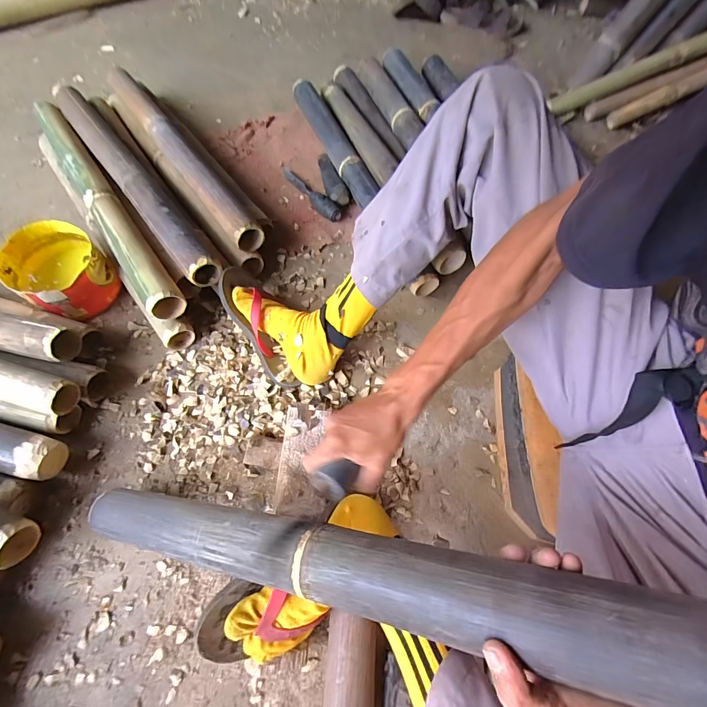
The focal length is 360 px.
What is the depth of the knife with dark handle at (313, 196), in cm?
80.2
